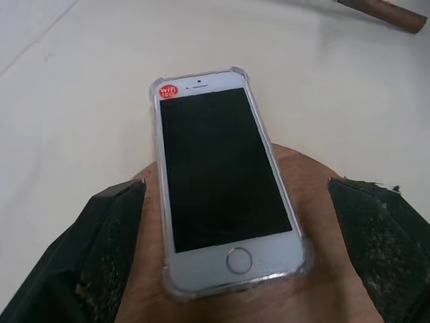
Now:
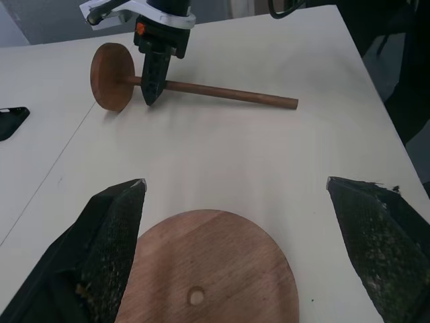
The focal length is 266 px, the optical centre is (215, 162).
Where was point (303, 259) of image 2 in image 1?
hidden
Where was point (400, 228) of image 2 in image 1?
on the gripper
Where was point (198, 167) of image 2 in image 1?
[251, 84]
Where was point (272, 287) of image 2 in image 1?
[359, 297]
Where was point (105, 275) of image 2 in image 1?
on the gripper
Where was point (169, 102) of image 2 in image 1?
out of view
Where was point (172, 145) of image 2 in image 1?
[216, 46]
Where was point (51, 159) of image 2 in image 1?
[39, 29]
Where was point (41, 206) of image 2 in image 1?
[14, 88]
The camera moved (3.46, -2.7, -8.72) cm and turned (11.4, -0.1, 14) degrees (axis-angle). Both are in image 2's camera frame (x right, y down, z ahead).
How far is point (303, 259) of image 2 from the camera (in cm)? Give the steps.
Same point in image 1: hidden, so can't triangulate
Depth ≈ 20.2 cm
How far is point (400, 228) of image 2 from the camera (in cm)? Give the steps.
Same point in image 1: it moves with the camera, so can't triangulate
Depth ≈ 6.4 cm
